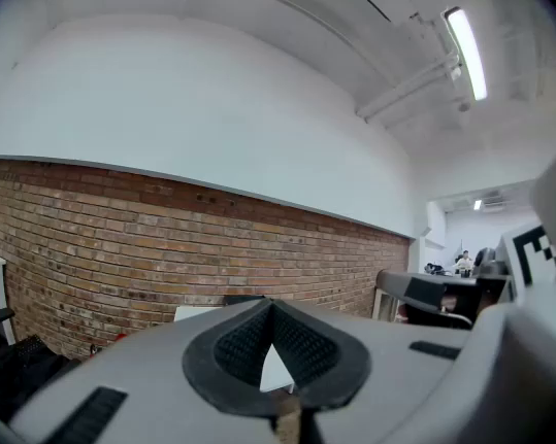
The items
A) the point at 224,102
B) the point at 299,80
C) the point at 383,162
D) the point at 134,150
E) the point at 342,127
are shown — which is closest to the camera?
the point at 134,150

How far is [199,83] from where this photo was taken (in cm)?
73.4

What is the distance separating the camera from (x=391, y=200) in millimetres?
1776

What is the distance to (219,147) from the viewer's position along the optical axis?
2.553ft

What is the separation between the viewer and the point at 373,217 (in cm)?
147.6

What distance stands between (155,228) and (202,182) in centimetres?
36.1

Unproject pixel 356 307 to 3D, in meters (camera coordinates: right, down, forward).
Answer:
(0.840, 0.908, 1.447)

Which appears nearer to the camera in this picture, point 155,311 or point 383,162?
point 155,311

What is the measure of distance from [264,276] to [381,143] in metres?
2.327

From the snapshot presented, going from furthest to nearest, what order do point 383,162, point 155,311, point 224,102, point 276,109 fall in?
point 383,162 > point 276,109 > point 224,102 > point 155,311

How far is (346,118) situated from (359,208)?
40.17 inches

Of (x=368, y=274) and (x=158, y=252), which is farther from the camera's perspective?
(x=368, y=274)

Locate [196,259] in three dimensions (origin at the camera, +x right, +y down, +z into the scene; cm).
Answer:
(-45.3, 20.8, 79.3)

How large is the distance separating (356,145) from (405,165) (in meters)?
1.844

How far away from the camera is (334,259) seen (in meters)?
1.324

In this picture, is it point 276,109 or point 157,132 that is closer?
point 157,132

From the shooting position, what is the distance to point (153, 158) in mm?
604

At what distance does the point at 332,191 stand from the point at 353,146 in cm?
69.4

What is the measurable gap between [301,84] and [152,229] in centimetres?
169.3

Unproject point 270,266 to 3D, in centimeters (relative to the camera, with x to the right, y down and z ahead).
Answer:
(-4.7, 29.6, 101.2)

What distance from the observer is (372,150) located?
5.530ft

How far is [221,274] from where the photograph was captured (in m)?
0.849

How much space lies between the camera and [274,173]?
3.076 feet
